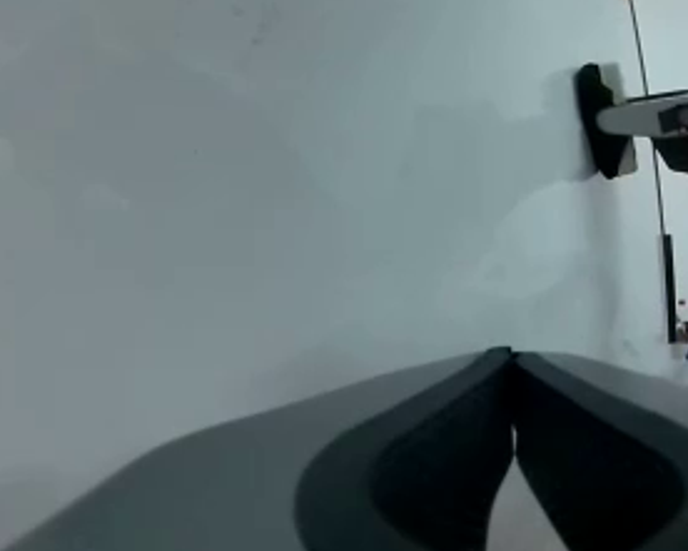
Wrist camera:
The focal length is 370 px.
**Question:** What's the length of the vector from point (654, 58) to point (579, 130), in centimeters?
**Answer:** 176.6 centimeters

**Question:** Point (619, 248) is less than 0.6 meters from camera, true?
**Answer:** yes

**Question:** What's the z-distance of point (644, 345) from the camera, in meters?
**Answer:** 0.461 meters

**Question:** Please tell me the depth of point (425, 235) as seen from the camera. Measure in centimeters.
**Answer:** 15.7 centimeters

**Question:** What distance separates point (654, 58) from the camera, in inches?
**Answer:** 46.1 inches

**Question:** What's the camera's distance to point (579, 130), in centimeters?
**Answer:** 27.1 centimeters

